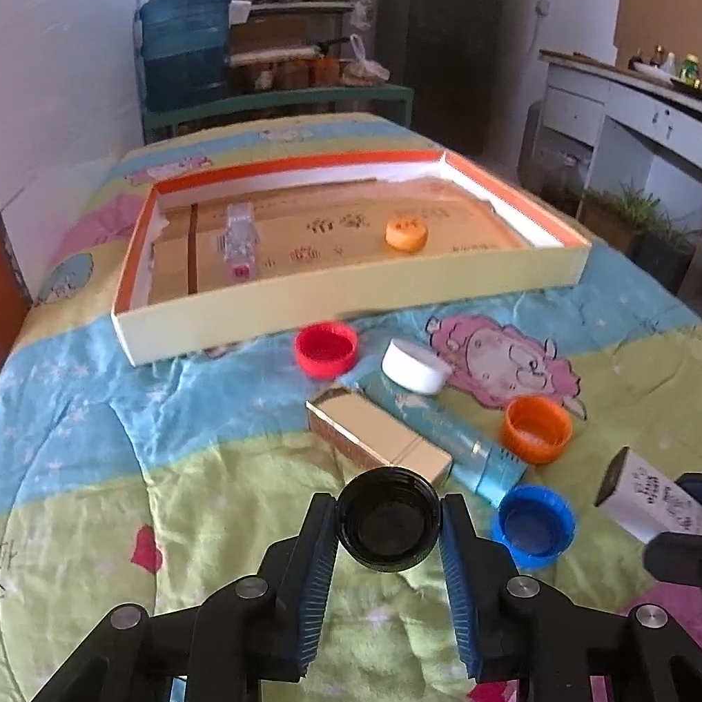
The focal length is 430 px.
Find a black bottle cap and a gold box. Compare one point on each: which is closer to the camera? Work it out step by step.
Black bottle cap: at (389, 518), depth ≈ 12.2 cm
Gold box: at (375, 437), depth ≈ 16.1 cm
Compare the depths: 12.2 < 16.1
Answer: black bottle cap
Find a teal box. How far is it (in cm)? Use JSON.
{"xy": [448, 437], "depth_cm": 16.9}
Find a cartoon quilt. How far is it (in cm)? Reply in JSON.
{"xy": [234, 544], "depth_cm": 14.1}
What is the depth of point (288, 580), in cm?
8.3
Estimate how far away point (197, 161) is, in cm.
46.7
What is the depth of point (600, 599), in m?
0.133
